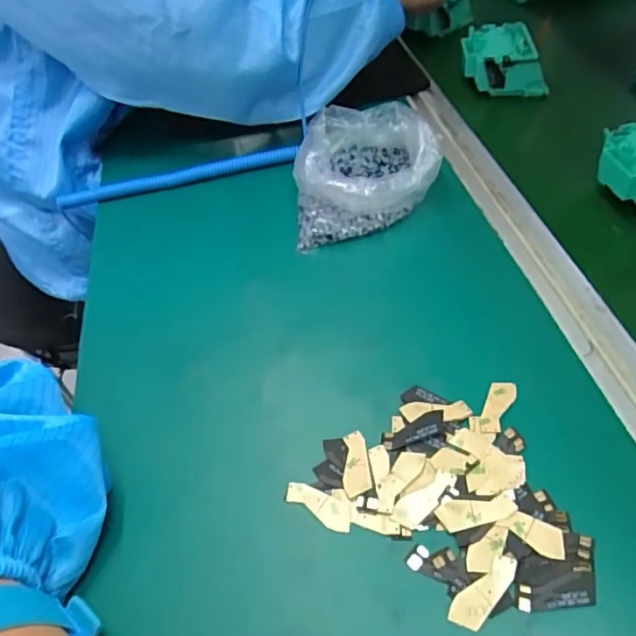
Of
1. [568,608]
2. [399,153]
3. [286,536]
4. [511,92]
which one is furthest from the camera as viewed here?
[511,92]

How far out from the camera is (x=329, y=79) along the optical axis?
0.475 meters

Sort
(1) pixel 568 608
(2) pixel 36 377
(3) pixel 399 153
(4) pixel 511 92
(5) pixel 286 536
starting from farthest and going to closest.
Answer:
(4) pixel 511 92 > (3) pixel 399 153 > (2) pixel 36 377 > (5) pixel 286 536 > (1) pixel 568 608

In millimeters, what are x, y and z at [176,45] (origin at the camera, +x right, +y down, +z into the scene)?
(-105, -203, 401)

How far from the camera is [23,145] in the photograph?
48.1 cm

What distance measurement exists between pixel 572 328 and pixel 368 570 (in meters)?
0.191

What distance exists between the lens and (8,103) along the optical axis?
48.0 cm

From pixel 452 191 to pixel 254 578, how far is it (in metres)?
0.313

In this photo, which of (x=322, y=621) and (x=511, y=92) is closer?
(x=322, y=621)

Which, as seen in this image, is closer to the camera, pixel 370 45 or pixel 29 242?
pixel 370 45

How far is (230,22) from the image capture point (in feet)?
1.306

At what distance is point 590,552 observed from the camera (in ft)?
0.797

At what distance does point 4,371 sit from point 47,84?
29.7cm

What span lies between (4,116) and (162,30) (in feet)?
0.613

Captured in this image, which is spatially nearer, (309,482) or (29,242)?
(309,482)

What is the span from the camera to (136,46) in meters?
0.413

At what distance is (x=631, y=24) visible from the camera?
0.744 metres

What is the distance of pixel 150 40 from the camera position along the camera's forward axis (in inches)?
15.97

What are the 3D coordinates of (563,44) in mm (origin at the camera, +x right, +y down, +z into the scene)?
(358, -399, 768)

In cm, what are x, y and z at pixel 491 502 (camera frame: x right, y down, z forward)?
(8.5, 8.9, 25.9)

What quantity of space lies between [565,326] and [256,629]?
241 mm

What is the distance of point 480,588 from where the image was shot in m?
0.237

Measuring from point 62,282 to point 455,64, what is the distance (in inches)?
20.27
